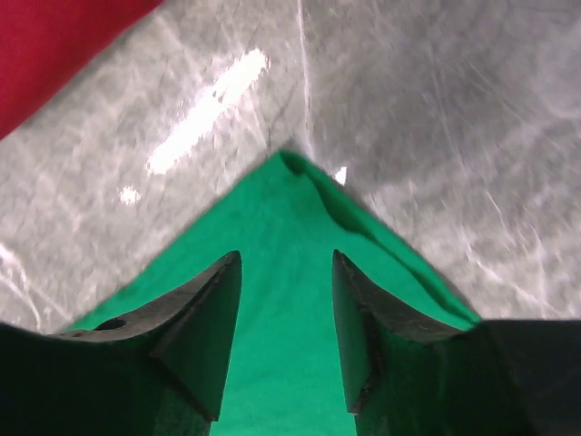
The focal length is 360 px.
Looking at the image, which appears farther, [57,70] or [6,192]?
[6,192]

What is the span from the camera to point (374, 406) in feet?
0.224

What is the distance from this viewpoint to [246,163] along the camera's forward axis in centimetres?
16.6

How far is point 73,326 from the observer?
10.75 inches

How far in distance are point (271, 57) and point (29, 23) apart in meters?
0.078

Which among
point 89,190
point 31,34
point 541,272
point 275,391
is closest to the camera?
point 31,34

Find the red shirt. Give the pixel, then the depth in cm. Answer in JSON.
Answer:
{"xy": [36, 46], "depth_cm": 11.4}

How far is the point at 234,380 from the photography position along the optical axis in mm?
273

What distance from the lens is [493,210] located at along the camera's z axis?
0.516 feet

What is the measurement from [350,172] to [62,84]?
0.396ft

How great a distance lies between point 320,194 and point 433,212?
0.053m

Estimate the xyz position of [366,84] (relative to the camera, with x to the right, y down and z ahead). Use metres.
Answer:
(0.026, -0.051, 0.137)

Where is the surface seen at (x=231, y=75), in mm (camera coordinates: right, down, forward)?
(-27, -57, 145)

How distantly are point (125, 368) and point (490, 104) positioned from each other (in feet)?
0.468

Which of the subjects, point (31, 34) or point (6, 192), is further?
point (6, 192)

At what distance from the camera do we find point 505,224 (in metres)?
0.160

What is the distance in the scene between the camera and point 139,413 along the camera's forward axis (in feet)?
0.202

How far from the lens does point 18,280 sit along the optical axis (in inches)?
9.91
